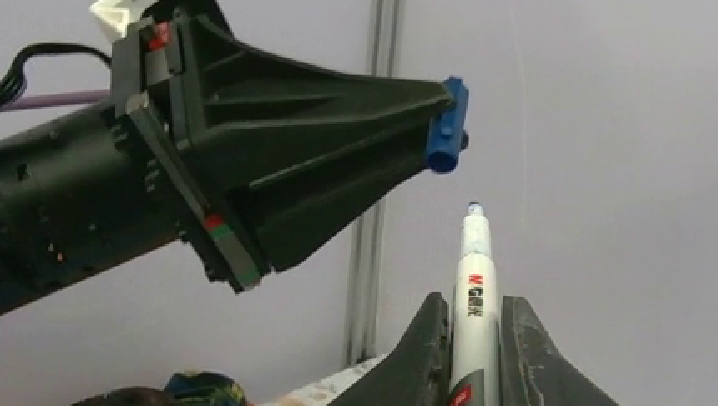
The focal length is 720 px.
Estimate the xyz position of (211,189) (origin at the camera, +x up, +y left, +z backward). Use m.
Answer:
(0.004, 0.045, -0.237)

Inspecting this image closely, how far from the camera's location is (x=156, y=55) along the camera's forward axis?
0.939 feet

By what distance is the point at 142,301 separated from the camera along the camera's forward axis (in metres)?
0.792

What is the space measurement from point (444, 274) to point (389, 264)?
0.095 metres

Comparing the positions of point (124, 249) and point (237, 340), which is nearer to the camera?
point (124, 249)

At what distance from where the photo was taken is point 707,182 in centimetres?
66.8

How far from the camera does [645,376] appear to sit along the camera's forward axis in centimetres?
74.2

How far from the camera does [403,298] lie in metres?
0.986

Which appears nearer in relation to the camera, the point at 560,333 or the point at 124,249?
the point at 124,249

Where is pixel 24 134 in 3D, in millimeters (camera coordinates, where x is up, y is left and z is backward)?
(23, 113, -271)

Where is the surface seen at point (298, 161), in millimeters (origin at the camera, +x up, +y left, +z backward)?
(13, 18, -238)

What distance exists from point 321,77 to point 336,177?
0.041 metres

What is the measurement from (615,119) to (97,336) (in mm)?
569

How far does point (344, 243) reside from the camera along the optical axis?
3.250 feet

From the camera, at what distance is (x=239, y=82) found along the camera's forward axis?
0.919ft

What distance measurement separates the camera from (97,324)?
76.0cm

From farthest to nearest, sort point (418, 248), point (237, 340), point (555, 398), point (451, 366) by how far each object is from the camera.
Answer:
point (418, 248)
point (237, 340)
point (451, 366)
point (555, 398)

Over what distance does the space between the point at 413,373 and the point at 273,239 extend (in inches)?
6.34

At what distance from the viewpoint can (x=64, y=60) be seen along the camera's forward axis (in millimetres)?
676

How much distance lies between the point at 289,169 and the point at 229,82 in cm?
5.9

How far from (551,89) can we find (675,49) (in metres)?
0.146

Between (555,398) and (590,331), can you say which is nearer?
(555,398)

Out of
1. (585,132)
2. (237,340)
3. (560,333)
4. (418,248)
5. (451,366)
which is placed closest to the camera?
(451,366)
